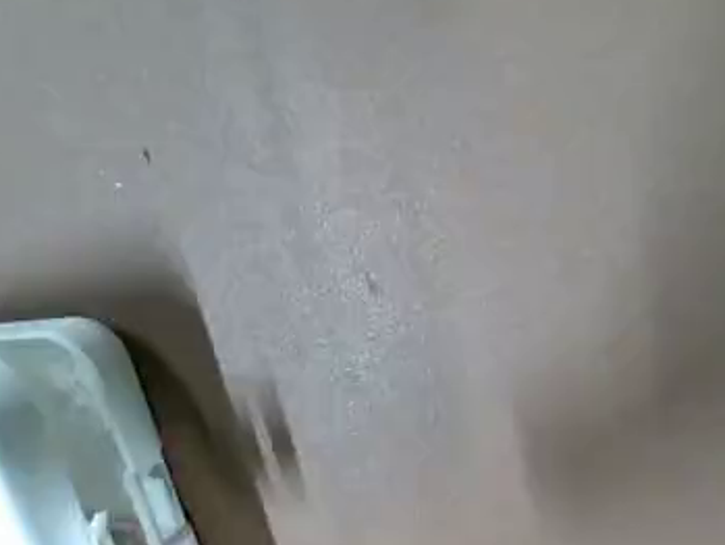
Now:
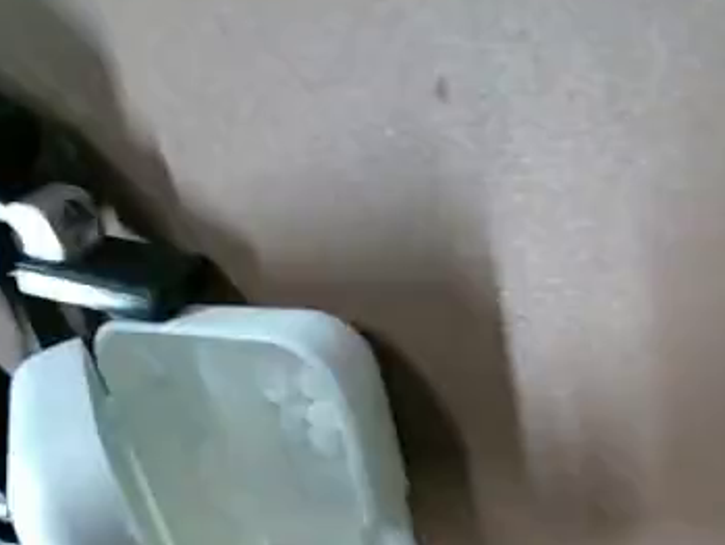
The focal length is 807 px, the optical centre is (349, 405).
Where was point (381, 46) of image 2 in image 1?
[102, 131]
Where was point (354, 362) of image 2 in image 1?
[108, 352]
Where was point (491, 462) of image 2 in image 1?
[218, 420]
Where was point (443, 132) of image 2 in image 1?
[149, 185]
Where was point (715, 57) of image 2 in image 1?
[288, 130]
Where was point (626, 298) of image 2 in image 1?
[274, 284]
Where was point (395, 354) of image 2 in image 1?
[142, 348]
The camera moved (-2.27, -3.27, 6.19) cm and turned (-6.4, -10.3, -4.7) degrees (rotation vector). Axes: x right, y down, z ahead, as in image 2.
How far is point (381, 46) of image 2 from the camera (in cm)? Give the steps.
Match in image 1: (102, 131)
Lens distortion: small
With the camera's turn undone = (102, 131) rotated by (6.4, 10.3, 4.7) degrees = (273, 24)
Disparity in x = 273 - 381 = -108 px
Pixels from centre = 273 - 349 = -76 px
Depth = (focal length * move right - pixels from centre * move ahead) / disparity = (807 * (-2.27) - (-76) * 6.19) / (-108) = (-1831.89 - (-470.44)) / (-108) = -1361.45 / (-108) = 12.6 cm
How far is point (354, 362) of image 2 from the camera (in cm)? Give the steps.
Match in image 1: (108, 352)
Lens distortion: small
With the camera's turn undone = (108, 352) rotated by (6.4, 10.3, 4.7) degrees = (266, 250)
Disparity in y = 250 - 362 = -112 px
Pixels from centre = 250 - 405 = -155 px
Depth = (focal length * move down - pixels from centre * move ahead) / disparity = (807 * (-3.27) - (-155) * 6.19) / (-112) = (-2638.89 - (-959.45)) / (-112) = -1679.44 / (-112) = 15.0 cm
